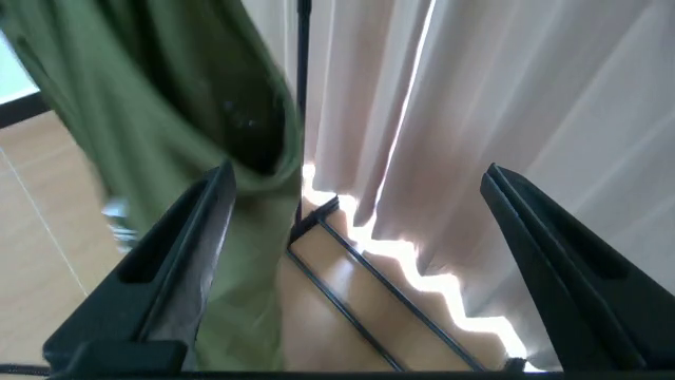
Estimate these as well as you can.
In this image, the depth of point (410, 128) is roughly seventy-four centimetres.
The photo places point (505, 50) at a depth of fifty-two centimetres.
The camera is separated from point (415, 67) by sixty-four centimetres.
